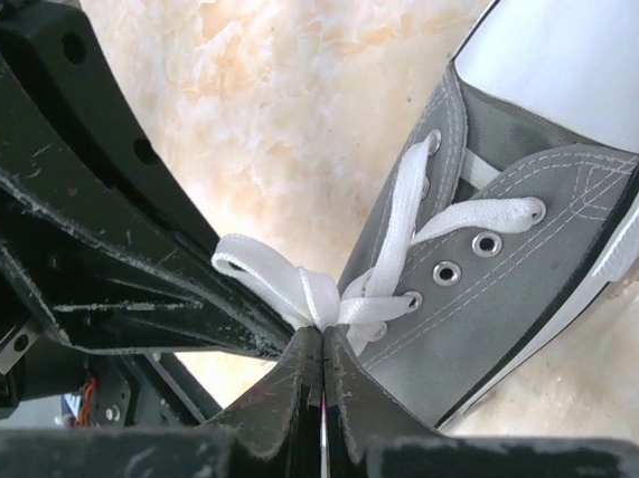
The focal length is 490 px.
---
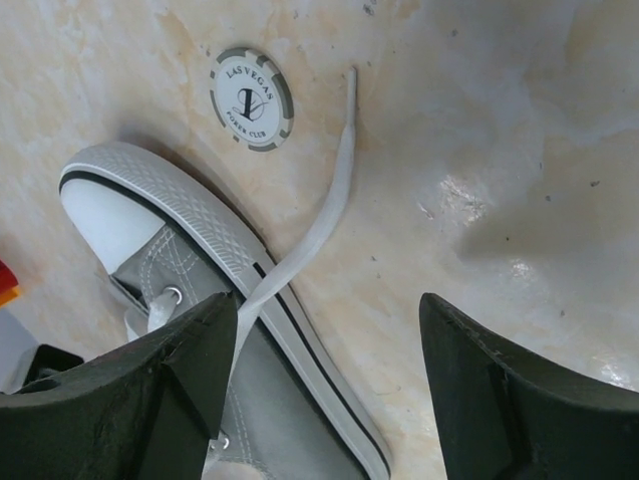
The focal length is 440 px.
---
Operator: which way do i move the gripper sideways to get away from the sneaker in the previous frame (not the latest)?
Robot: Left
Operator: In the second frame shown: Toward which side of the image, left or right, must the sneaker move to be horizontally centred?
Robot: Right
